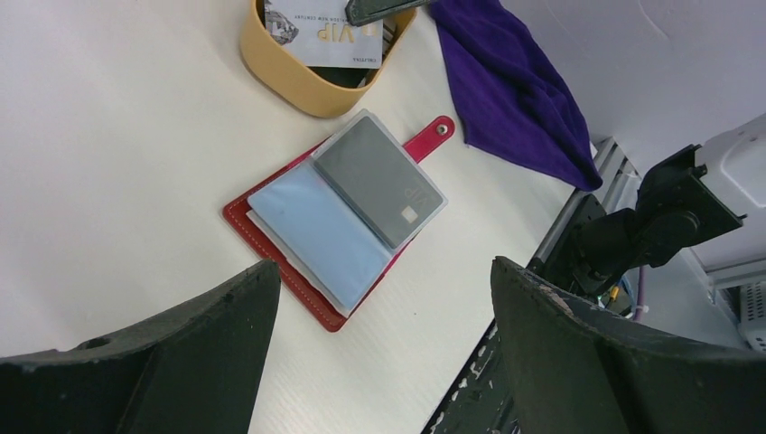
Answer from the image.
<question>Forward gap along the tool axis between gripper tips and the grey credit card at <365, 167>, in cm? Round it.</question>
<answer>That'd be 13 centimetres.</answer>
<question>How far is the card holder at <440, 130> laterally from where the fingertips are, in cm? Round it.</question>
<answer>Approximately 5 centimetres right.</answer>
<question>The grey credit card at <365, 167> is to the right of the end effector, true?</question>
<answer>no</answer>
